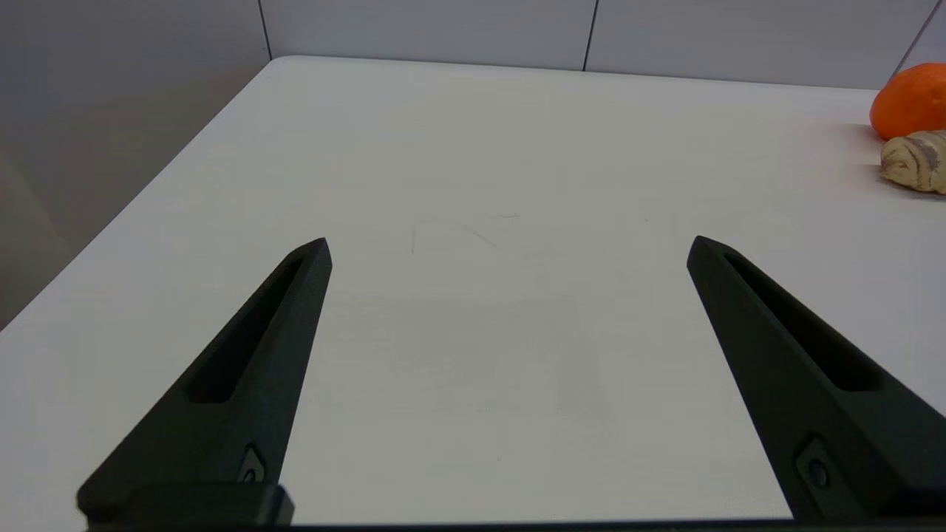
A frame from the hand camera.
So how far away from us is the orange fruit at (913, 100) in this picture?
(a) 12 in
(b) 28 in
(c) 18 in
(c)
